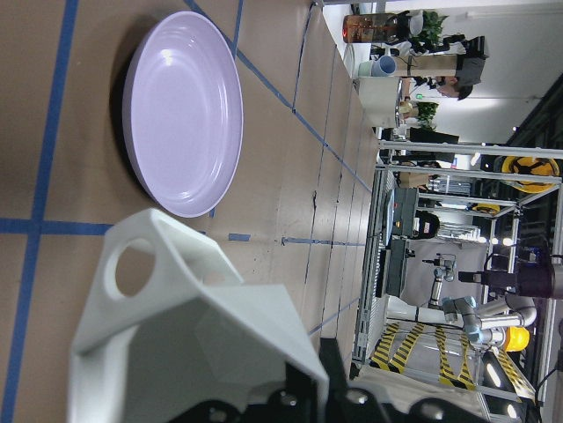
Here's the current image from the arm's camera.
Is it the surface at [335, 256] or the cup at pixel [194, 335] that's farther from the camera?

The surface at [335, 256].

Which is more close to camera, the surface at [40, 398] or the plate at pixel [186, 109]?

The surface at [40, 398].

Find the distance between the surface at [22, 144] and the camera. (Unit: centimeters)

Roughly 31.4 centimeters.

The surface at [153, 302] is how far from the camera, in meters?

Roughly 0.135 meters.

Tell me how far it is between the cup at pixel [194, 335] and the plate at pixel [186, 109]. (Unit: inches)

Roughly 13.9 inches.

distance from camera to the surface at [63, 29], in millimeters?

Roughly 329 millimeters.

